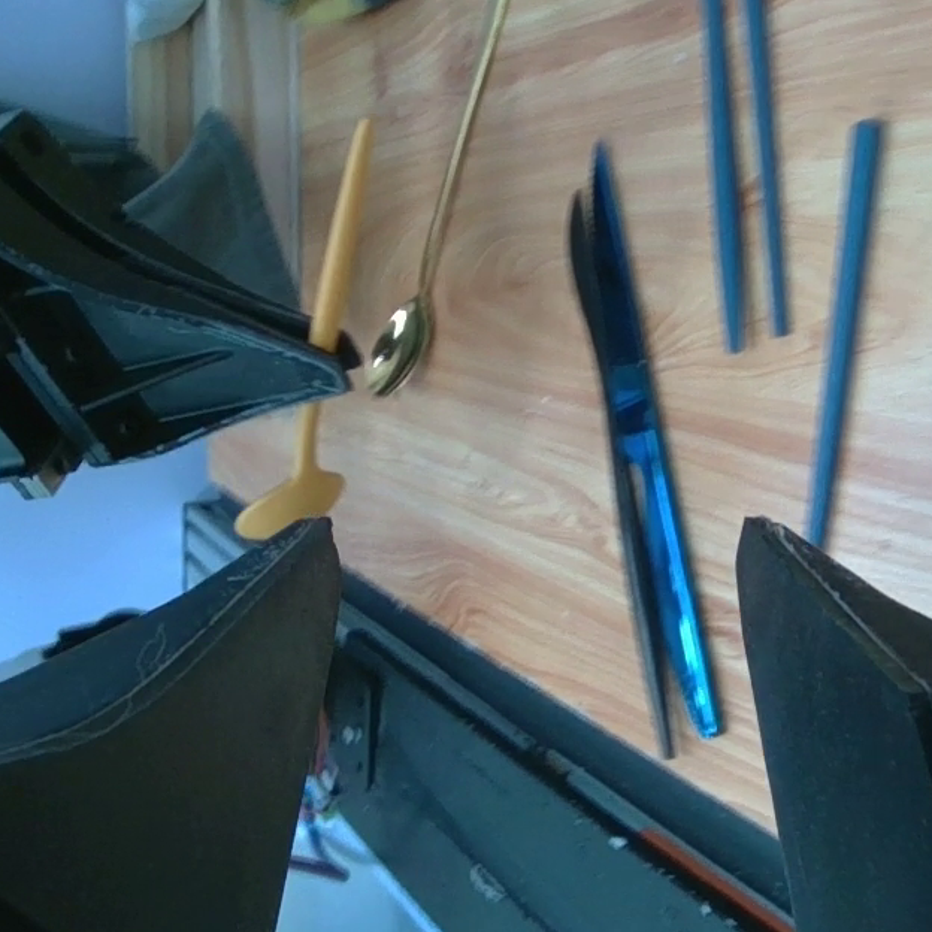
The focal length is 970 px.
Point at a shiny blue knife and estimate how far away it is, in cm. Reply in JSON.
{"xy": [599, 245], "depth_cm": 36.3}
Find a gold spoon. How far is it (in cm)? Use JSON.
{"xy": [401, 347], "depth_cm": 48.3}
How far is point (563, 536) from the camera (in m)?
0.397
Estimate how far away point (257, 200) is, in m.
0.547
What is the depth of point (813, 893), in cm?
10.7
